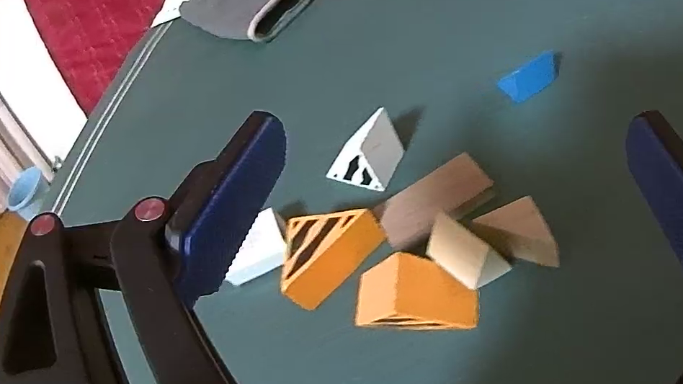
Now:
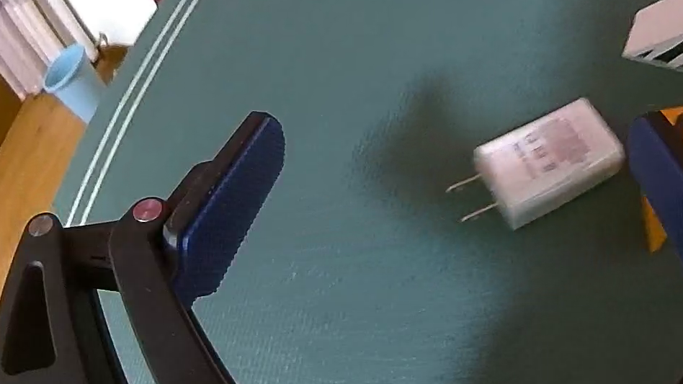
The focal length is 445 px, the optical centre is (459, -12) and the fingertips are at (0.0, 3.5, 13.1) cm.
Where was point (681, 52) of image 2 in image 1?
[353, 174]
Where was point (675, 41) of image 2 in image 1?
[344, 167]
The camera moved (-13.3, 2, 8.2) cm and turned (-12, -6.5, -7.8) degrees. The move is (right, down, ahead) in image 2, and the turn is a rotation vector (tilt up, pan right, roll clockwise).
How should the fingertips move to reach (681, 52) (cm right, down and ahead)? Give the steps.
Same point in image 1: (353, 174)
Lens distortion: too large to triangulate
Depth ≈ 16.4 cm
Right of the camera ≈ 9.1 cm
Down from the camera ≈ 2.6 cm
Offset = (right, down, depth) - fingertips = (9.1, 2.6, 16.4) - (0.0, 3.5, 13.1) = (9.1, -0.9, 3.3) cm
Would closing now pinch that exact spot? no
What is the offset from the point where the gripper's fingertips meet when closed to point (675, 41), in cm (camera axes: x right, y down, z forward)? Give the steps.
Same point in image 1: (344, 167)
Lens distortion: too large to triangulate
Depth ≈ 16.3 cm
Right of the camera ≈ 8.7 cm
Down from the camera ≈ 2.1 cm
Offset = (right, down, depth) - fingertips = (8.7, 2.1, 16.3) - (0.0, 3.5, 13.1) = (8.7, -1.4, 3.2) cm
Would closing now pinch that exact spot? no
